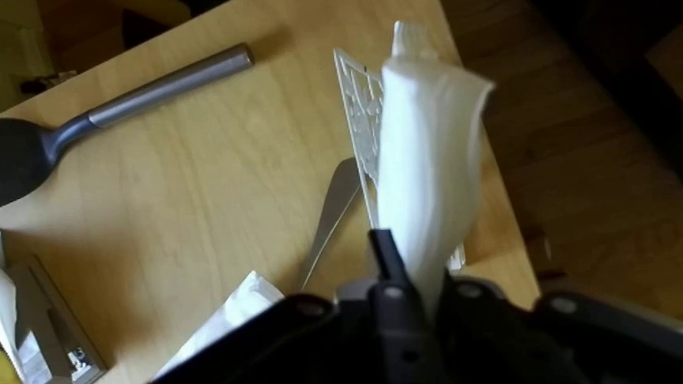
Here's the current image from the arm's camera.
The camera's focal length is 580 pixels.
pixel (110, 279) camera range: 544 millimetres.
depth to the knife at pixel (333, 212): 481 millimetres.
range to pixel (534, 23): 1177 millimetres.
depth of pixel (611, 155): 1150 millimetres.
